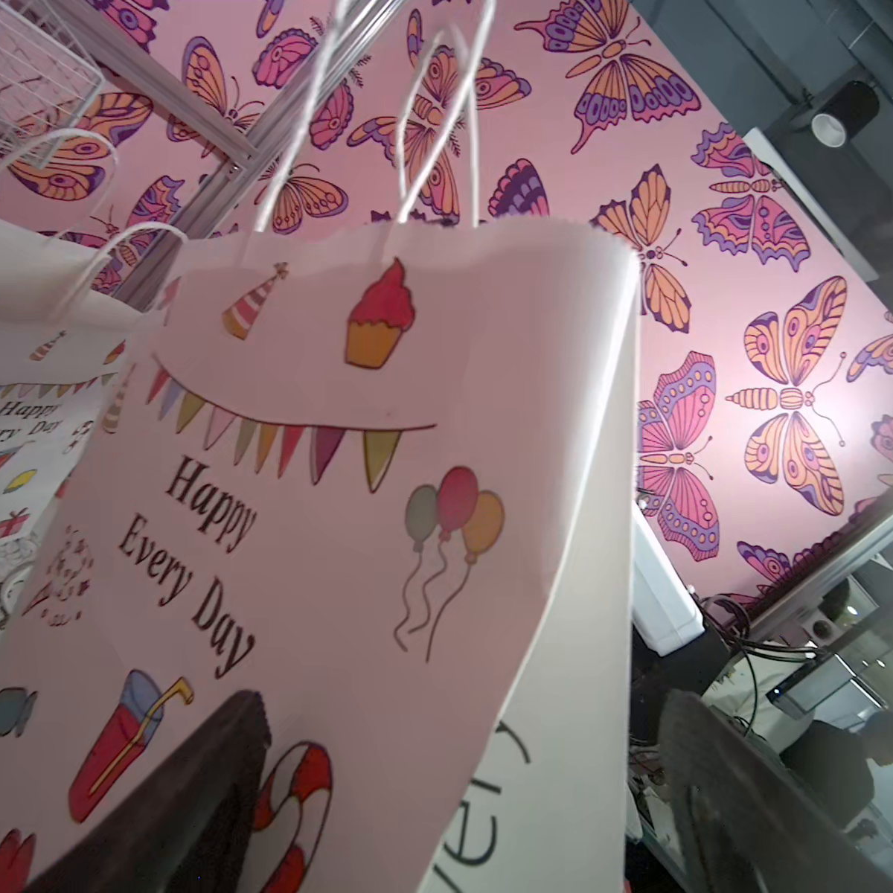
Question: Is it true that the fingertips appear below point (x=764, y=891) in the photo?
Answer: No

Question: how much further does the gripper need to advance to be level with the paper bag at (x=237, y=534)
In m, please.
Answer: About 0.037m

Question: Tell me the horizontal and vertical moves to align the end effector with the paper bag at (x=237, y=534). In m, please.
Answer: Left 0.057m, up 0.013m

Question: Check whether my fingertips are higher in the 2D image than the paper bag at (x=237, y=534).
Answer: No

